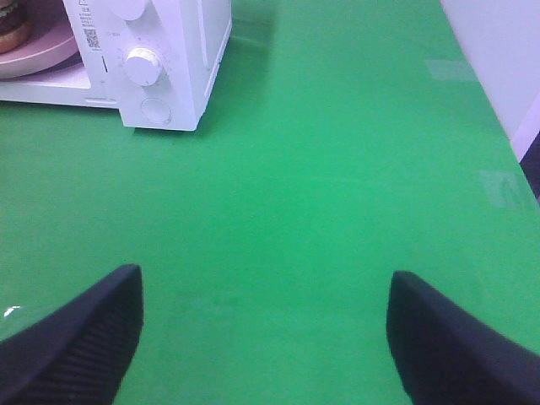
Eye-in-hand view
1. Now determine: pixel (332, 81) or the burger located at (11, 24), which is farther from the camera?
The more distant is pixel (332, 81).
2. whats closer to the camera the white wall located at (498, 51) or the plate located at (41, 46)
The plate is closer.
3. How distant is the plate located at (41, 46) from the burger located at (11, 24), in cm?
4.8 cm or so.
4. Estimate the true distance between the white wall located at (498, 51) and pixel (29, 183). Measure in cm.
Somewhere around 63.4 cm.
